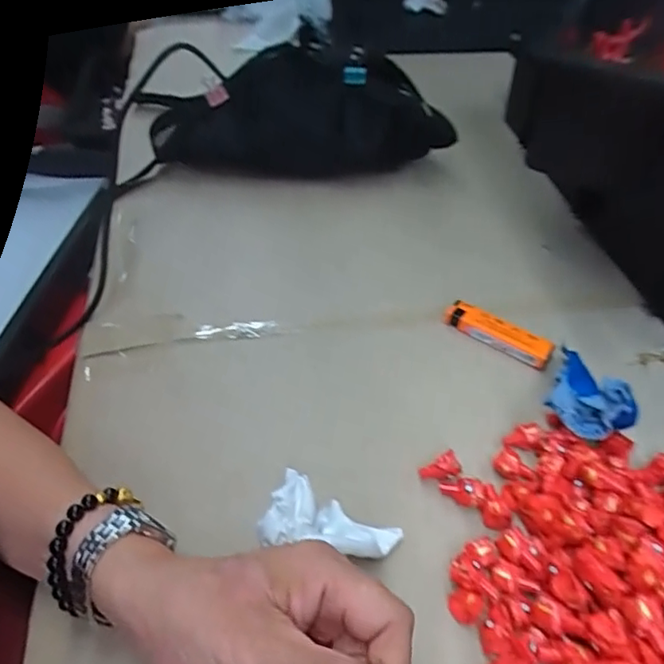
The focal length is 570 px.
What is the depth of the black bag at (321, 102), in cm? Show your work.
Edges: (149, 130), (455, 130)
Actual size ≈ 30.4 cm
Apparent size = 455 - 149 = 306 px
Distance = focal length · actual size / apparent size = 570 · 30.4 / 306 = 56.6 cm
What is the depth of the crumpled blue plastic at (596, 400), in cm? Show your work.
Edges: (555, 376), (634, 424)
Actual size ≈ 6.1 cm
Apparent size = √((634 - 555)² + (424 - 376)²) = 92 px
Distance = focal length · actual size / apparent size = 570 · 6.1 / 92 = 37.8 cm
